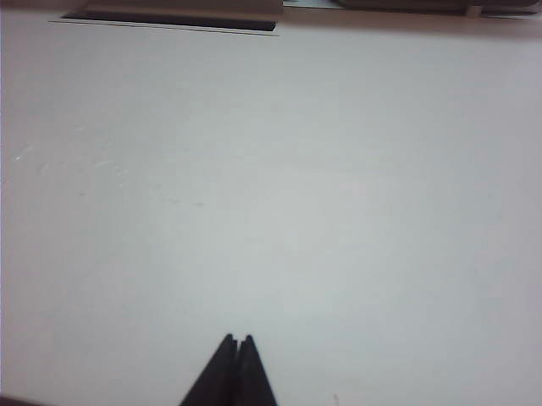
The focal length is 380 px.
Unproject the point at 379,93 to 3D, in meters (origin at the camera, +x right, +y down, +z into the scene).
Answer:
(0.121, -0.126, 0.449)

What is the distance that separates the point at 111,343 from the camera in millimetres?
215

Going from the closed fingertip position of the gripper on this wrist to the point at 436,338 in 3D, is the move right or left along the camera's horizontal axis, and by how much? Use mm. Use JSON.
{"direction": "right", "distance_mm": 99}

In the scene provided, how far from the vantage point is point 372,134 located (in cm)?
38.0

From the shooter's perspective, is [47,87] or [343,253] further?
[47,87]

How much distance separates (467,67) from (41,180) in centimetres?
50.7

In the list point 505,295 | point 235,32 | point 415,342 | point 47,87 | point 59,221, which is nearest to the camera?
point 415,342

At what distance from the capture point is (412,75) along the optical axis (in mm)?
487

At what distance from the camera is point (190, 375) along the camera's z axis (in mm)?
201

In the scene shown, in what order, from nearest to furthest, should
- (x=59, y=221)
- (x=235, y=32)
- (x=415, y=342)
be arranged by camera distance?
(x=415, y=342)
(x=59, y=221)
(x=235, y=32)

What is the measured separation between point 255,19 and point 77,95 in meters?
0.345

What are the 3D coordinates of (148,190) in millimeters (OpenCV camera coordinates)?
(-104, -9, 315)

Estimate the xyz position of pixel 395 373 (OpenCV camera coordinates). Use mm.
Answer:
(62, 90, 202)

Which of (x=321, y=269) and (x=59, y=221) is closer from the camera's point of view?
(x=321, y=269)

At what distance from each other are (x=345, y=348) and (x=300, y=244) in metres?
0.080

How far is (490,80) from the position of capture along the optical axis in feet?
1.553

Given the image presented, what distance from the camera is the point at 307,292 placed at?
0.240 meters

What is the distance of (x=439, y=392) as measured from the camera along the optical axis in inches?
7.67

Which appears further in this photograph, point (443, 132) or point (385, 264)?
point (443, 132)

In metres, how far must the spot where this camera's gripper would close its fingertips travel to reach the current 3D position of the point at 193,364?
0.126

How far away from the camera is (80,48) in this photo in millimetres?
558

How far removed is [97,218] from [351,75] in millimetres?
347

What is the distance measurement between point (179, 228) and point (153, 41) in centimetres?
41.0

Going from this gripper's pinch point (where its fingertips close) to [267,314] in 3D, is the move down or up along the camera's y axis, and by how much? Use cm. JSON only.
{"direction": "down", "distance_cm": 3.0}

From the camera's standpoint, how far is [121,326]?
0.222 metres

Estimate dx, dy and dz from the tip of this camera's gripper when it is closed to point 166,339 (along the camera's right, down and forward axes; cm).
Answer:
(-5.2, 4.0, 12.1)

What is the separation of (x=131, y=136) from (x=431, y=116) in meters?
0.307
